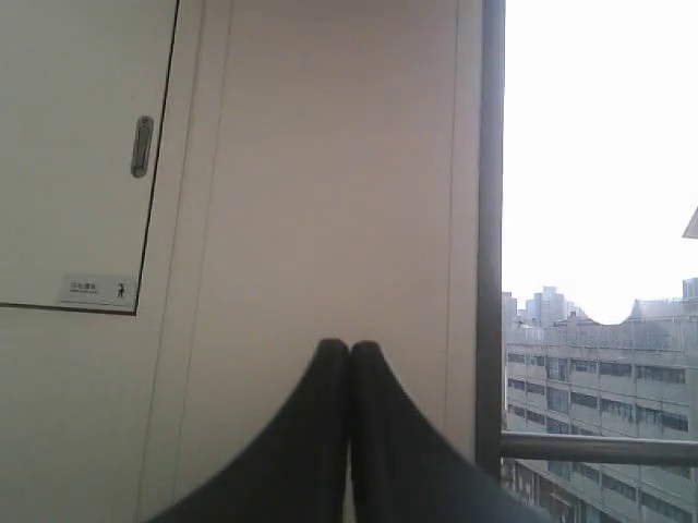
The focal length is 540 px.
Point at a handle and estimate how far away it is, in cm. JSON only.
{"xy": [142, 146], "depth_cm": 110.9}
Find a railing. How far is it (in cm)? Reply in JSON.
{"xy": [600, 447], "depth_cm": 118.6}
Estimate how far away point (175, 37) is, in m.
1.144
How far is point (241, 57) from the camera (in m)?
1.149
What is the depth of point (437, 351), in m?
1.115
